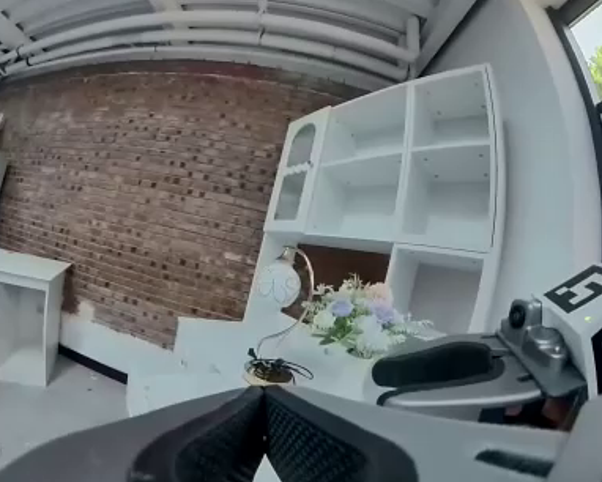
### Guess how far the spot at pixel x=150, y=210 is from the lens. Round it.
I'd say 5ft.

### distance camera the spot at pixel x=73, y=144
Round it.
The camera is 5ft from the spot at pixel x=73, y=144.

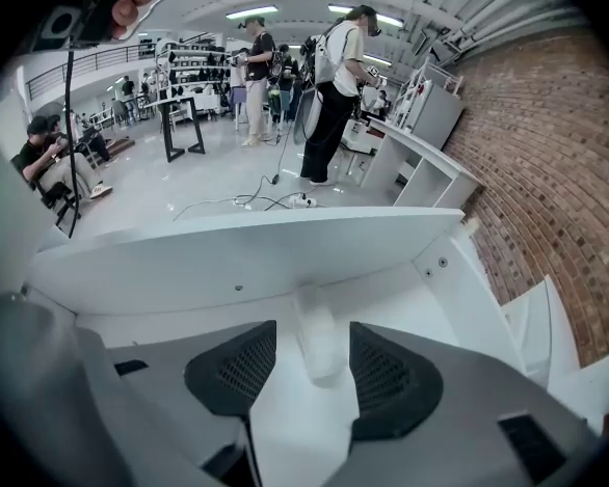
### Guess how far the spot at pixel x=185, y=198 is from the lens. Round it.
I'd say 4ft.

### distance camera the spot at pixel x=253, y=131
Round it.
The camera is 6ft from the spot at pixel x=253, y=131.

